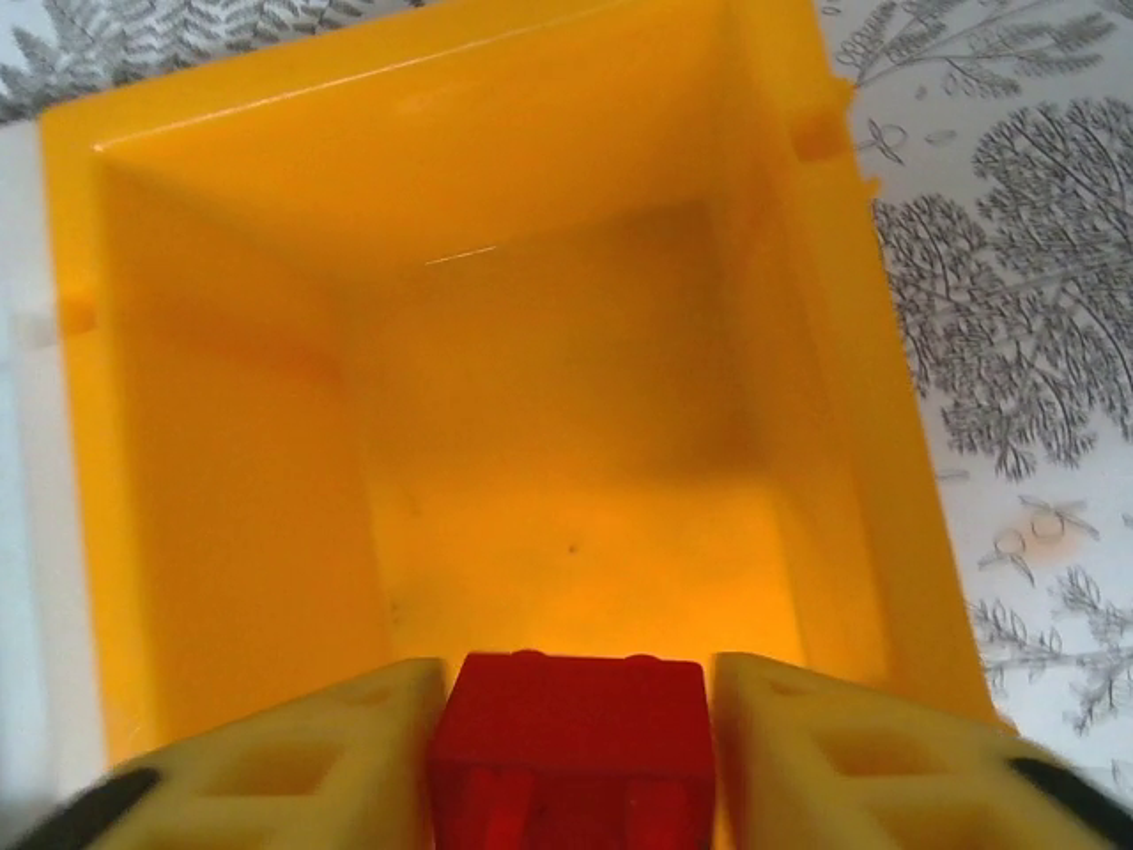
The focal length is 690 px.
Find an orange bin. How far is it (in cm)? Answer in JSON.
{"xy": [482, 332], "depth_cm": 17.4}
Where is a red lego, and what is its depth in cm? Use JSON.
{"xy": [556, 753], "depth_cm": 7.4}
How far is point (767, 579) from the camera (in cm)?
16.0
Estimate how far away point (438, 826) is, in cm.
7.7
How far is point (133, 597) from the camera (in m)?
0.10
